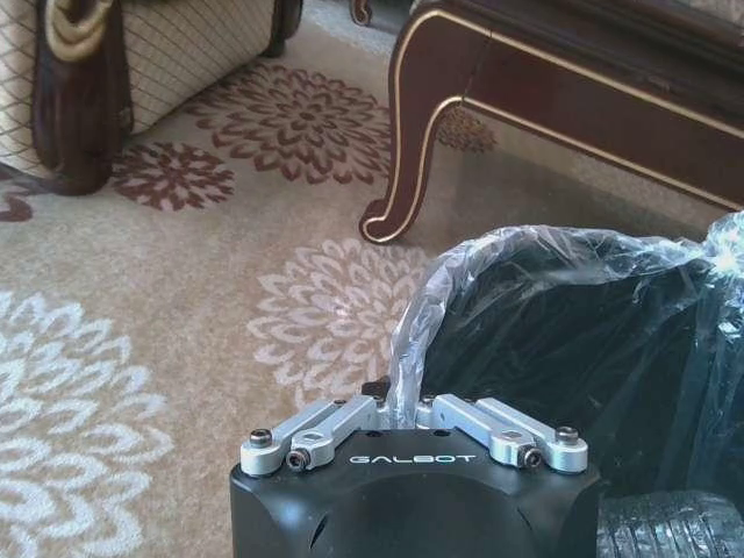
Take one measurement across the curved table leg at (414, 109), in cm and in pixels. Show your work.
Real span ≈ 38.3 cm
Opposite edges: (362, 235), (449, 26)
Apparent span = √((449 - 362)² + (235 - 26)²) = 226 px
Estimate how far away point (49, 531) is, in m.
0.44
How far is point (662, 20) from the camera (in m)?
0.53
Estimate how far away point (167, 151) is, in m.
0.90
